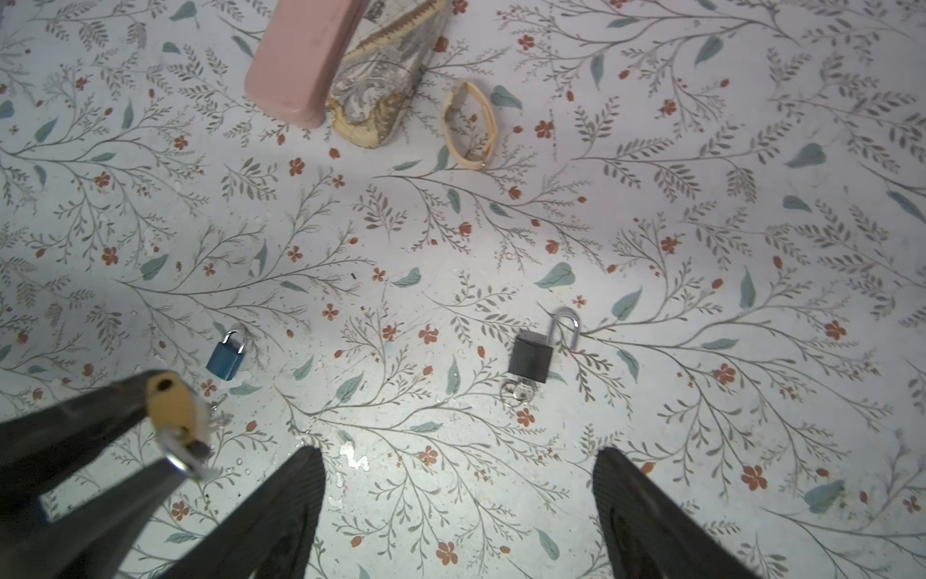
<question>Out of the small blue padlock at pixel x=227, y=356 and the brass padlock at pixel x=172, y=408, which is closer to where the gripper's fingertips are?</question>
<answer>brass padlock</answer>
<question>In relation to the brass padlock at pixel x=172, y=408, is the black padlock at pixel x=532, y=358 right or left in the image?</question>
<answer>right</answer>
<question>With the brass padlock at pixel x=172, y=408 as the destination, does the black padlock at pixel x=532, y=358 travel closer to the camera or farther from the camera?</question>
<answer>closer</answer>
